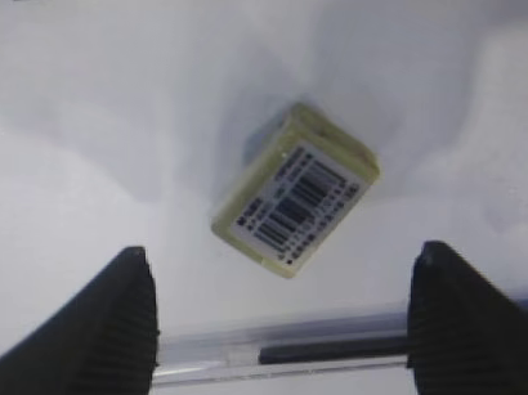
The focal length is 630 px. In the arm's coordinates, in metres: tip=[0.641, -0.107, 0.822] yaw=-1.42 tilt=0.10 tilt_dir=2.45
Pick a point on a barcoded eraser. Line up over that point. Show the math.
Barcoded eraser: at (296, 188)
Spot straight below the gripper: (282, 222)
Offset right in the picture ≈ 0.003 m
Offset up in the picture ≈ 0.008 m
Picture right, in the arm's axes = (cos(yaw), sin(yaw)) = (cos(-1.42), sin(-1.42)) = (0.150, -0.989)
Picture up, in the arm's axes = (-sin(yaw), cos(yaw)) = (0.989, 0.150)
Move = offset right × picture right + offset up × picture up = 0.003 × (0.150, -0.989) + 0.008 × (0.989, 0.150) = (0.008, -0.002) m
Target = tip + move = (0.641, -0.107) + (0.008, -0.002) = (0.649, -0.109) m
Length of the move = √(0.008² + (-0.002)²) = 0.008 m
Lined up already (within 0.02 m)? 0.008 < 0.02, so yes
